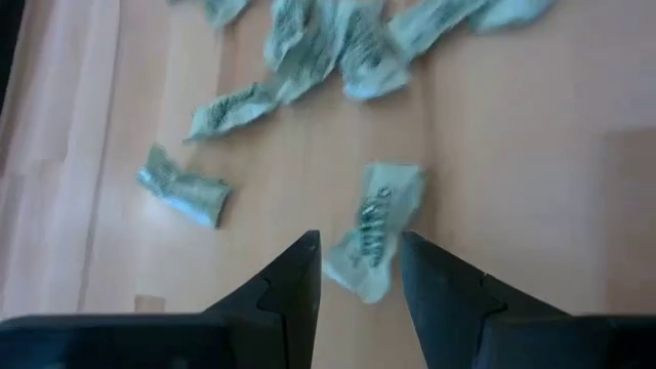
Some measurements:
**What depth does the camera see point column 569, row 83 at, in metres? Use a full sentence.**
The z-distance from the camera to point column 569, row 83 is 0.125 m.

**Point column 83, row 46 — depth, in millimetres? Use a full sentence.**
In camera coordinates, point column 83, row 46 has a depth of 248 mm.

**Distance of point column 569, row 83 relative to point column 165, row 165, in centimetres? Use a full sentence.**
The straight-line distance between point column 165, row 165 and point column 569, row 83 is 19.2 cm.

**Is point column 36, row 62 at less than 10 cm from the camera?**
no

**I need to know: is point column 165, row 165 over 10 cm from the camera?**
yes

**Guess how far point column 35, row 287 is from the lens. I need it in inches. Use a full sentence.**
In camera coordinates, point column 35, row 287 has a depth of 8.8 in.

